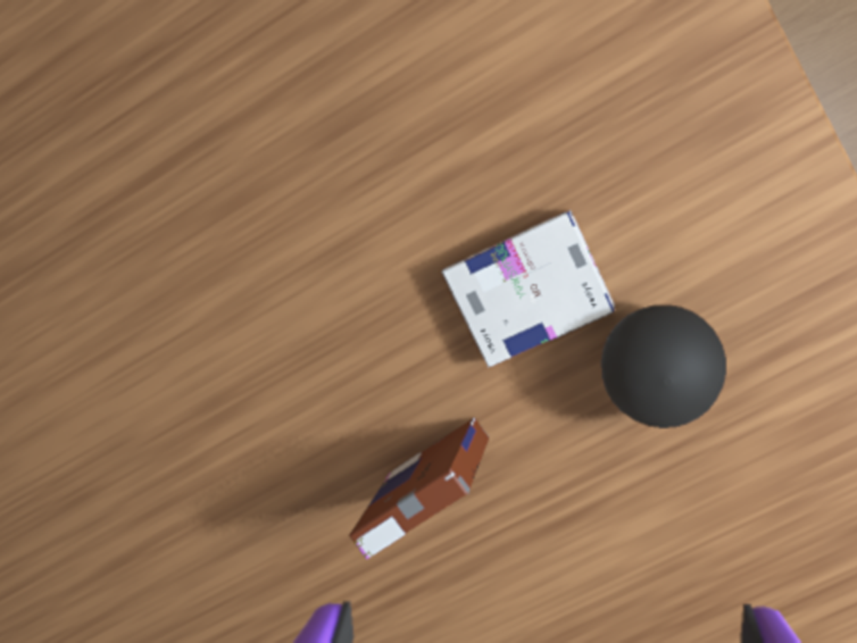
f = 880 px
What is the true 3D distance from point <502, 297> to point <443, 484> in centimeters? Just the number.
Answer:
9
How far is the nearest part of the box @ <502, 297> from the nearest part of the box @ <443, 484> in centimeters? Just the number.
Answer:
3
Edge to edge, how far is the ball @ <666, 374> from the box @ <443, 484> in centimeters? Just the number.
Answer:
7
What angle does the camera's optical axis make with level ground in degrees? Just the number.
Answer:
75
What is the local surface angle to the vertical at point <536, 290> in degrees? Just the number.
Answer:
90
